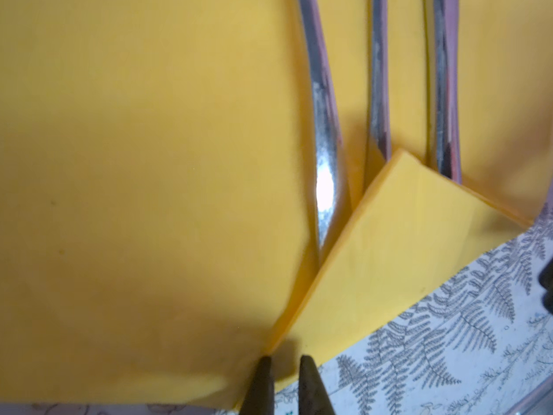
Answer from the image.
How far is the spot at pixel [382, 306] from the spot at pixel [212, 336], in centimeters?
5.9
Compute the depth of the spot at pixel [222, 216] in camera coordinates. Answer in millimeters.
74
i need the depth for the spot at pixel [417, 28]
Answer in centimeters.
8.4
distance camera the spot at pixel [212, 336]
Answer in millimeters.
82
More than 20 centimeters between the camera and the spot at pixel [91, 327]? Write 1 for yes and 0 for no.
0
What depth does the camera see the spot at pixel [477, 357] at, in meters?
0.161
